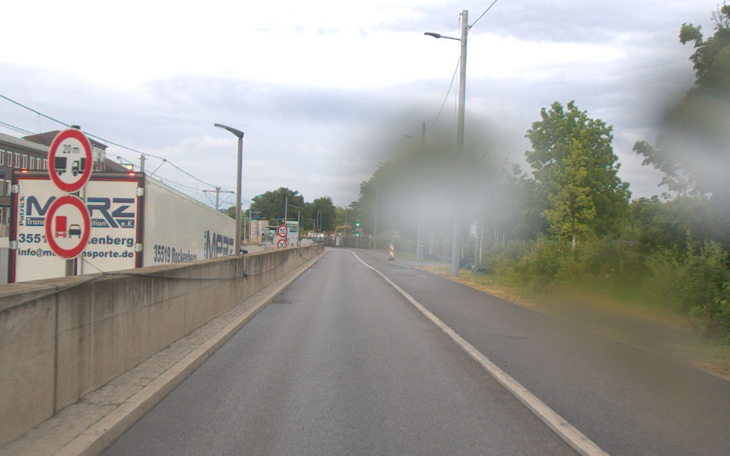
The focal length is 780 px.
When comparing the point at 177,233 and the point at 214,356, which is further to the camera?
the point at 177,233

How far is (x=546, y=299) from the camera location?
2064 cm

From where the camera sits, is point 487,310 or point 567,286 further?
point 567,286

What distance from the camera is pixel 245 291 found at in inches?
690

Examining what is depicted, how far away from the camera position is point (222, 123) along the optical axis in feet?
57.1

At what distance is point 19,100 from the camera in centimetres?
740

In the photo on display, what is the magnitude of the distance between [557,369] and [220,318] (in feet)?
21.1

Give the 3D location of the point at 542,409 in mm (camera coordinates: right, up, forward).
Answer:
(1602, -1565, 7028)

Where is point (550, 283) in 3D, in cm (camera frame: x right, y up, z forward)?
(562, -160, 2364)

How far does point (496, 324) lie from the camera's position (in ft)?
46.2

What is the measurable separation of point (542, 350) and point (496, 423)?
4.39 m

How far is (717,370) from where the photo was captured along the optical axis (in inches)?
355

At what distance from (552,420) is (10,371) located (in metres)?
4.29

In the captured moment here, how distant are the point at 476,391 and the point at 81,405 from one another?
385cm

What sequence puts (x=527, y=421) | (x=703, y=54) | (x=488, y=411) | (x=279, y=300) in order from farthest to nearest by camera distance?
1. (x=703, y=54)
2. (x=279, y=300)
3. (x=488, y=411)
4. (x=527, y=421)

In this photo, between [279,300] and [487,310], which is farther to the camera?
[279,300]

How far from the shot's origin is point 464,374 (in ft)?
29.9

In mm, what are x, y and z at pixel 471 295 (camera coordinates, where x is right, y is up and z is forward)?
(2967, -1789, 21672)

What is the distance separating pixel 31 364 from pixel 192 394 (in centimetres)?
227

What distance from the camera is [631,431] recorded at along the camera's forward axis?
6035mm

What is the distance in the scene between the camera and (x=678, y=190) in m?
26.7

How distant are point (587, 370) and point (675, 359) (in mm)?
1781

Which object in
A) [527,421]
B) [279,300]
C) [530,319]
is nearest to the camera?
[527,421]
